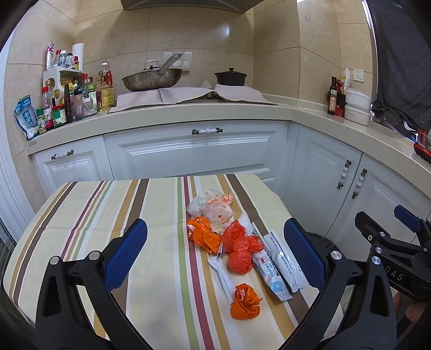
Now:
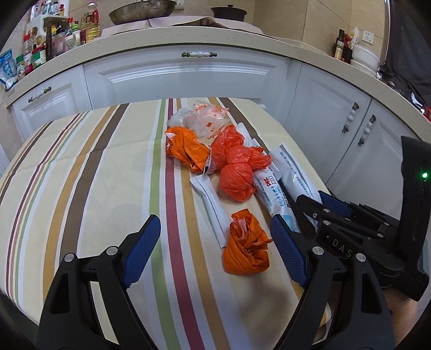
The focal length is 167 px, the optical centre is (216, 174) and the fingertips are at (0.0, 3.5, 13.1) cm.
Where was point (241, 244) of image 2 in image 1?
[242, 302]
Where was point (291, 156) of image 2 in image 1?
[277, 240]
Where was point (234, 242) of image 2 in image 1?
[237, 301]
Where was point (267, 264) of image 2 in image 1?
[258, 313]
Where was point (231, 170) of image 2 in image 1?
[236, 257]
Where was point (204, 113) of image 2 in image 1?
[215, 205]
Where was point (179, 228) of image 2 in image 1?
[202, 292]
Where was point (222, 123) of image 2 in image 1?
[230, 215]
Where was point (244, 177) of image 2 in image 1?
[245, 261]
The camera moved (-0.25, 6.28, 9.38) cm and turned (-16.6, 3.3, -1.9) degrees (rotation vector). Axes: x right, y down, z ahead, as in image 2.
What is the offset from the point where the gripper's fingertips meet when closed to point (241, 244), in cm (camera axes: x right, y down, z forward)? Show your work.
Same point in image 1: (242, 302)
Lens distortion: too large to triangulate
Depth by eye ≈ 13.2 cm
Right of the camera ≈ 2.2 cm
Down from the camera ≈ 6.0 cm
From the fingertips = (right, down, depth) − fingertips = (2.2, 6.0, 13.2) − (0.0, 3.5, 13.1) = (2.2, 2.5, 0.1) cm
If I closed now, would that point be between the fingertips? no
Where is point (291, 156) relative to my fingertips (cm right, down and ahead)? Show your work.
Same point in image 1: (277, 240)
Lens distortion: too large to triangulate
Depth by eye ≈ 20.9 cm
Right of the camera ≈ 10.2 cm
Down from the camera ≈ -2.4 cm
From the fingertips = (right, down, depth) − fingertips = (10.2, -2.4, 20.9) − (0.0, 3.5, 13.1) = (10.2, -5.9, 7.8) cm
If I closed now, would that point be between the fingertips? no
